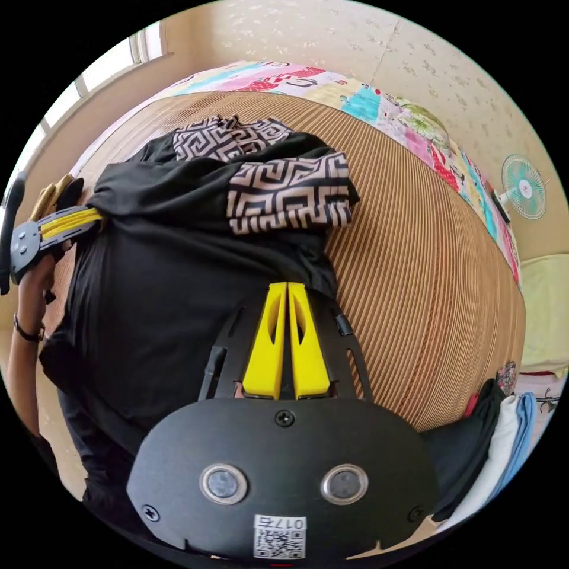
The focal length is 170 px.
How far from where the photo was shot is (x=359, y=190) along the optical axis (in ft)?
0.774

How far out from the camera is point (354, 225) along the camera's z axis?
22.3 cm

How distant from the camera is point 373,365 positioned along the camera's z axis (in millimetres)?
193

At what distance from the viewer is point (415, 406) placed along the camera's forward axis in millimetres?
186

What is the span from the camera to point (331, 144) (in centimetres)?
25.3

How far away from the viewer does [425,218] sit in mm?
249

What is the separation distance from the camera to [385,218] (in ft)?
0.767

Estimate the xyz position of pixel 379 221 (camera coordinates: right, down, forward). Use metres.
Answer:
(0.155, -0.113, 0.230)

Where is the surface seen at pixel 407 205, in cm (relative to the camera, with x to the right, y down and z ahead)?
(24.3, -16.8, 24.8)

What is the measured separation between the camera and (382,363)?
0.195 metres

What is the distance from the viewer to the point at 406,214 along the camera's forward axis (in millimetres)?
243

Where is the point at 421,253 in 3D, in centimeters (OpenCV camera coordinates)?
(24.4, -6.7, 23.2)
